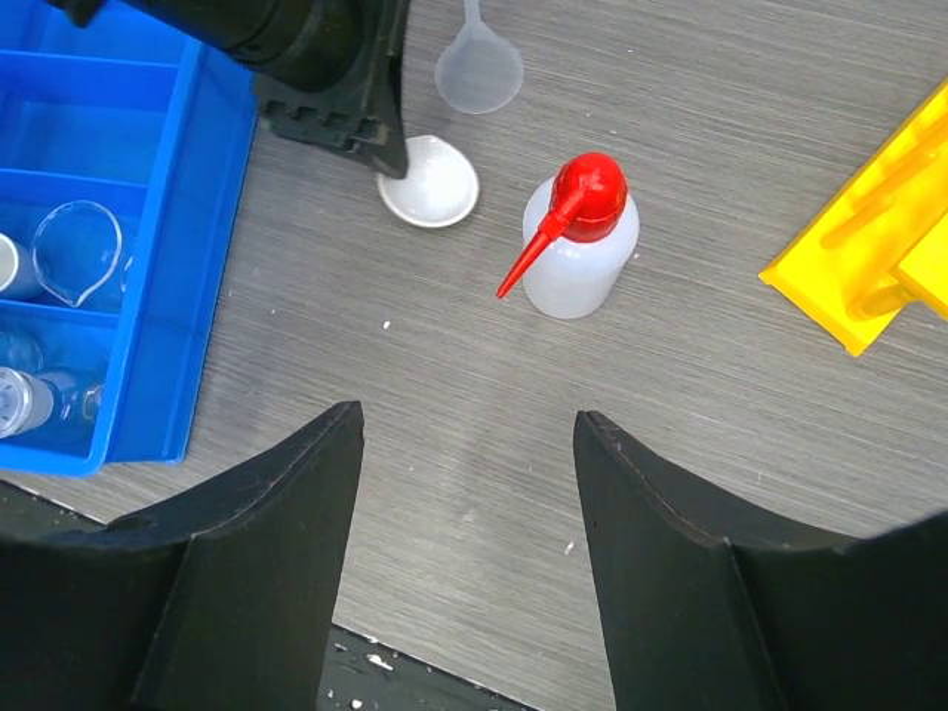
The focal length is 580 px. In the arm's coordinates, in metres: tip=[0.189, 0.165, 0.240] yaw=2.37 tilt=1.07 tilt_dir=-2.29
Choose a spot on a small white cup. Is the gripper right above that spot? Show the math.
Small white cup: at (21, 285)
Where the gripper would land: (507, 453)
Gap right in the image: about -0.320 m
Gap up in the image: about 0.107 m
Image right, in the arm's axes = (cos(yaw), sin(yaw)) = (cos(2.37), sin(2.37)) = (-0.717, 0.697)
Image up, in the arm's axes = (-sin(yaw), cos(yaw)) = (-0.697, -0.717)
Move = gap right * image right + gap up * image up = -0.320 * (-0.717, 0.697) + 0.107 * (-0.697, -0.717) = (0.155, -0.300) m
New position = tip + move = (0.189, 0.165) + (0.155, -0.300) = (0.344, -0.135) m
Length of the move = sqrt(0.155^2 + (-0.300)^2) = 0.338 m
Lined up (within 0.02 m)? 0.338 >= 0.02, so no
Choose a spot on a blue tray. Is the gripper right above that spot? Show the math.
Blue tray: at (126, 117)
Where the gripper would land: (507, 453)
Gap right in the image: about -0.282 m
Gap up in the image: about 0.244 m
Image right, in the arm's axes = (cos(yaw), sin(yaw)) = (cos(2.37), sin(2.37)) = (-0.717, 0.697)
Image up, in the arm's axes = (-sin(yaw), cos(yaw)) = (-0.697, -0.717)
Move = gap right * image right + gap up * image up = -0.282 * (-0.717, 0.697) + 0.244 * (-0.697, -0.717) = (0.032, -0.372) m
New position = tip + move = (0.189, 0.165) + (0.032, -0.372) = (0.221, -0.207) m
Length of the move = sqrt(0.032^2 + (-0.372)^2) = 0.373 m
Lined up (within 0.02 m)? 0.373 >= 0.02, so no
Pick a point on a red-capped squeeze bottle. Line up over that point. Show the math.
Red-capped squeeze bottle: at (581, 215)
Where the gripper would land: (507, 453)
Gap right in the image: about 0.039 m
Gap up in the image: about 0.096 m
Image right, in the arm's axes = (cos(yaw), sin(yaw)) = (cos(2.37), sin(2.37)) = (-0.717, 0.697)
Image up, in the arm's axes = (-sin(yaw), cos(yaw)) = (-0.697, -0.717)
Move = gap right * image right + gap up * image up = 0.039 * (-0.717, 0.697) + 0.096 * (-0.697, -0.717) = (-0.095, -0.042) m
New position = tip + move = (0.189, 0.165) + (-0.095, -0.042) = (0.094, 0.123) m
Length of the move = sqrt((-0.095)^2 + (-0.042)^2) = 0.104 m
Lined up already (within 0.02 m)? 0.104 >= 0.02, so no
